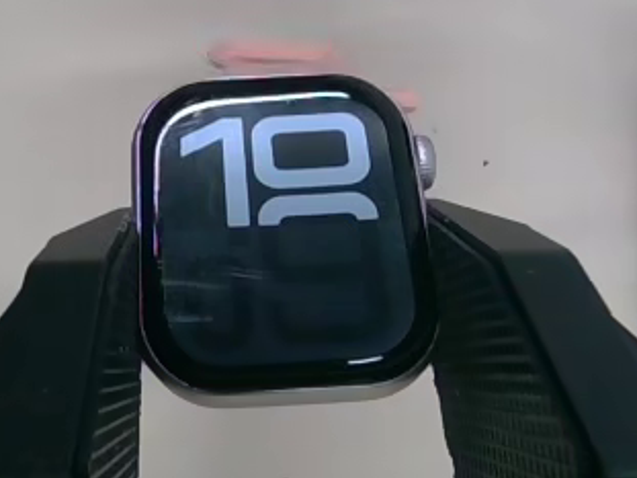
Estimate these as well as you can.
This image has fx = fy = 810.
Which is the more distant of pixel (119, 277) and pixel (48, 50)? -> pixel (48, 50)
From where this photo was taken, how far away is pixel (132, 27)? [cm] No need to be exact. -> 25 centimetres
Is pixel (68, 419) or pixel (482, 300) the nearer one? -> pixel (68, 419)
Which has more distance from the camera: pixel (478, 321) or pixel (625, 128)? -> pixel (625, 128)
If you stretched a string from pixel (132, 27) straight to pixel (625, 128), how long would it be? [cm] No need to be exact. -> 16 centimetres
